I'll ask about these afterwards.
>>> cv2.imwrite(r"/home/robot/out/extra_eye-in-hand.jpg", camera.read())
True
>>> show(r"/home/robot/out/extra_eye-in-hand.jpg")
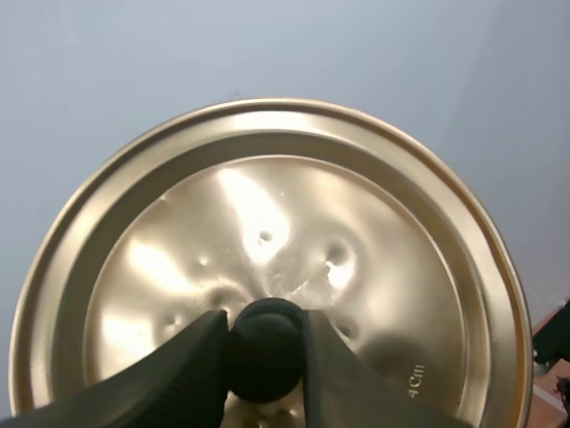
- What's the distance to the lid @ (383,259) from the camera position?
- About 5.6 inches
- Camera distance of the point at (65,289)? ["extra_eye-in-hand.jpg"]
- About 5.6 inches
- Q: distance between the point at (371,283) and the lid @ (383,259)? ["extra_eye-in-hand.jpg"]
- About 0.4 inches
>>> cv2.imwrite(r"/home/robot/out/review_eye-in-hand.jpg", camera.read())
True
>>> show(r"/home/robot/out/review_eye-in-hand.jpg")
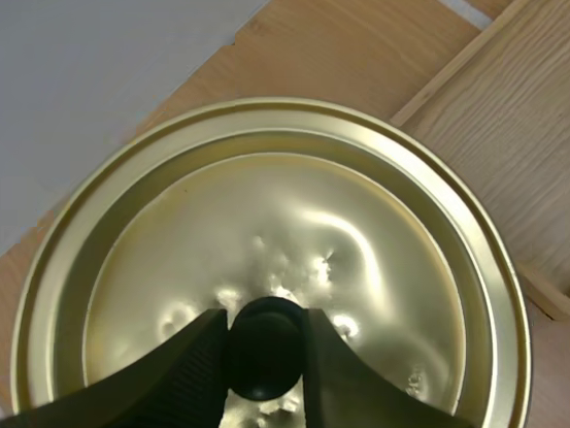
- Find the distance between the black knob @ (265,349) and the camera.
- About 4.5 inches
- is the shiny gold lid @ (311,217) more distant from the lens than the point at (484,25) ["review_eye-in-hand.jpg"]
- No
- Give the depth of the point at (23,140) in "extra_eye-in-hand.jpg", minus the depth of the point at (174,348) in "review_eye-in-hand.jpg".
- 11.1 inches
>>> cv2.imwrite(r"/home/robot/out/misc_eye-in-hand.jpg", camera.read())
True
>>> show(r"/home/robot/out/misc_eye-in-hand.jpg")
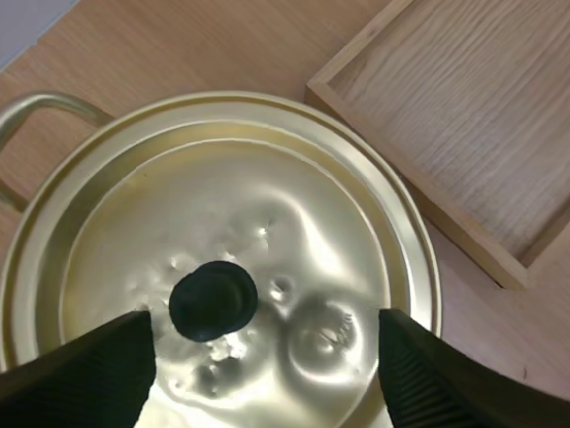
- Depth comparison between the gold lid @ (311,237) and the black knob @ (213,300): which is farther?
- The gold lid
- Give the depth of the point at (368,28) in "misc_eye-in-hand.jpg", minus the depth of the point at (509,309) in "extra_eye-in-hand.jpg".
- 3.6 inches
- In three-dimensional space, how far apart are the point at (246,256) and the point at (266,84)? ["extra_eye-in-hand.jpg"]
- About 12.8 inches
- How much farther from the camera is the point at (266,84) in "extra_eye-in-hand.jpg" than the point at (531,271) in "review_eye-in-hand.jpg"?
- 8.4 inches
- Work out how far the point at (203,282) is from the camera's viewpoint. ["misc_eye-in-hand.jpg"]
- About 5.1 inches
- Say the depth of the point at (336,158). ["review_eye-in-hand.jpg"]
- About 5.7 inches
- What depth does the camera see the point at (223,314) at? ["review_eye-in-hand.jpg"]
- About 4.7 inches
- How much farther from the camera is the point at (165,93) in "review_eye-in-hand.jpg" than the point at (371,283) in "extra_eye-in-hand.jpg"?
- 6.9 inches
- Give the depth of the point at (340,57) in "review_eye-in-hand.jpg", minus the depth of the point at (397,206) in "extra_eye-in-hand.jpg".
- 6.1 inches
